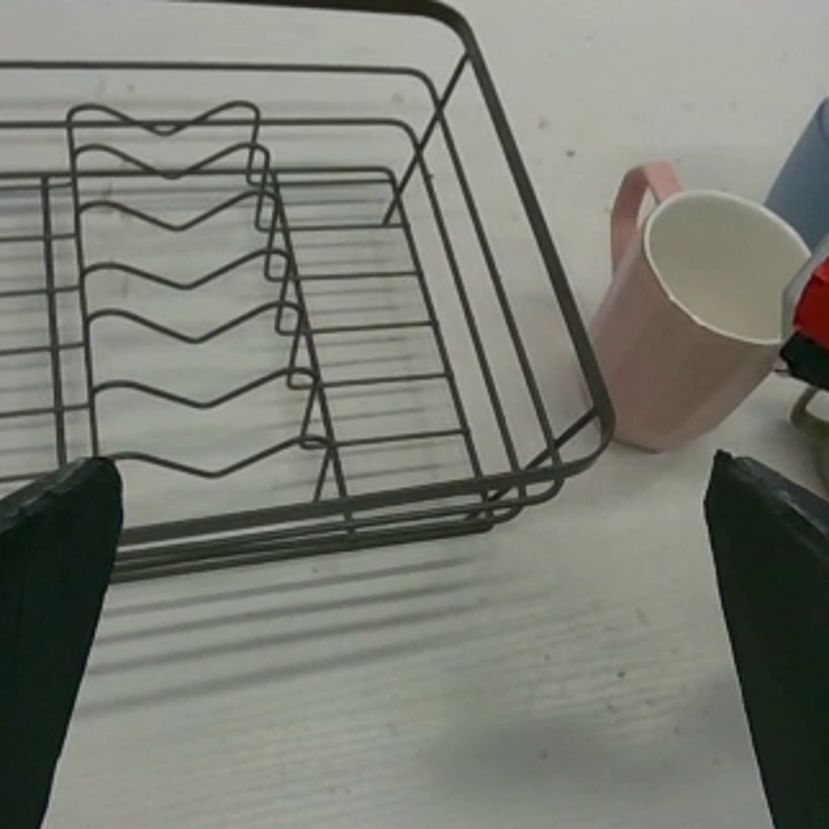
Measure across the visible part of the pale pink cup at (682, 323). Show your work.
Actual span: about 12.4 cm
Edge pixels: (644, 448), (723, 193)
Apparent span = sqrt((723 - 644)^2 + (448 - 193)^2) = 267 px
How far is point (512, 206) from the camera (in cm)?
56.7
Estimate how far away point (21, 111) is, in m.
0.522
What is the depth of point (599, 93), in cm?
64.2
